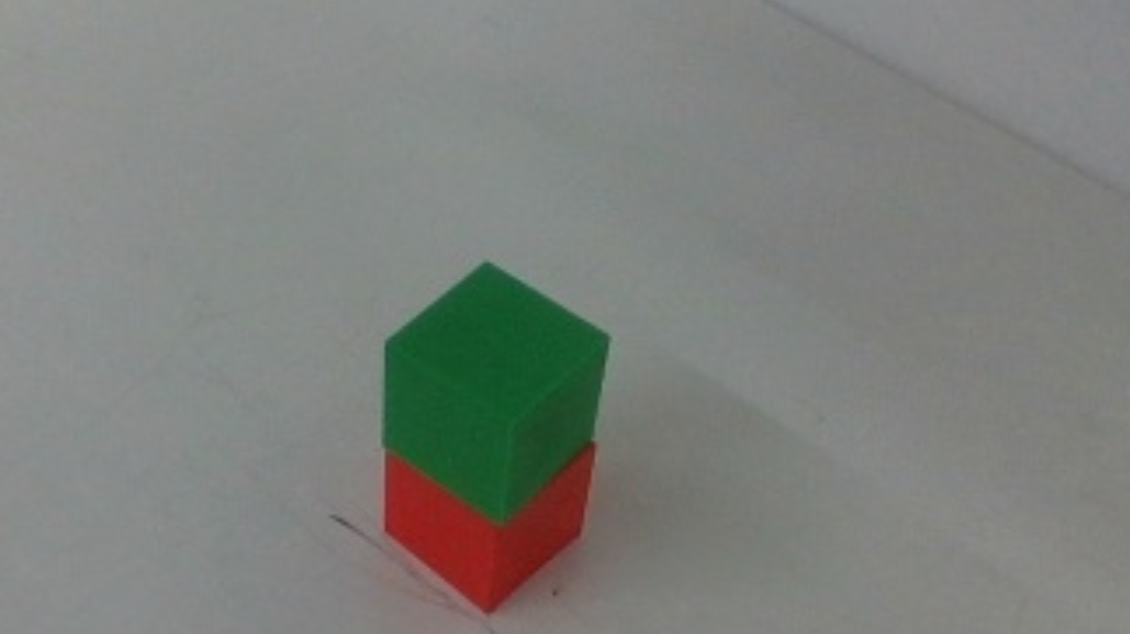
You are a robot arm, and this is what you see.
[INFO] the green cube seen at column 498, row 359 span across: 0.07 metres
[INFO] the green cube seen at column 498, row 359 distance to camera: 0.47 metres
